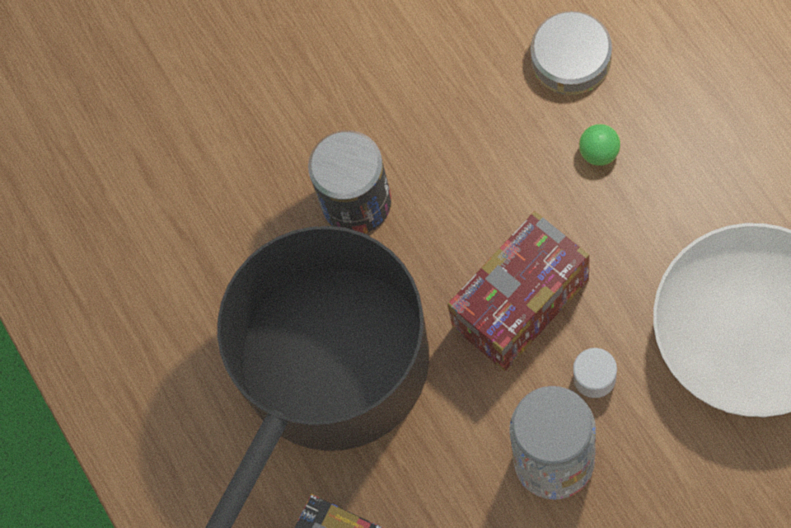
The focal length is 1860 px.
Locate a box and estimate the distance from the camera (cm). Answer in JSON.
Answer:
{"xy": [519, 290], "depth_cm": 181.8}

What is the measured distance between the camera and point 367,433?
1.82m

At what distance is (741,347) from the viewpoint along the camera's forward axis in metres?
1.85

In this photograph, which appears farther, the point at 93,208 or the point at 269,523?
the point at 93,208

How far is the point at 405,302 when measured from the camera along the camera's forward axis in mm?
1901

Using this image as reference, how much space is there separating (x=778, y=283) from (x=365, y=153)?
0.43m

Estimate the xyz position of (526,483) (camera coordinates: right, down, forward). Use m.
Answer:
(0.126, 0.212, 1.800)

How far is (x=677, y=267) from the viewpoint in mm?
1849

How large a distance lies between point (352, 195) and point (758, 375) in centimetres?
44.0

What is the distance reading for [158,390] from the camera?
1.90 metres

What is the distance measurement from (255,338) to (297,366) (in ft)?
0.18

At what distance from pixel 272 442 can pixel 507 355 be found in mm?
254

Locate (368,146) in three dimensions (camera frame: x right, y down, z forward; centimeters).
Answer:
(-2.7, -11.7, 184.8)

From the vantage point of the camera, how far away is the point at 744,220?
74.85 inches

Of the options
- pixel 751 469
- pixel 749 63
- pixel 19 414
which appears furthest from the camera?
pixel 19 414

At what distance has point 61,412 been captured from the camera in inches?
74.83

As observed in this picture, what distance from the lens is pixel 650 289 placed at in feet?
6.19
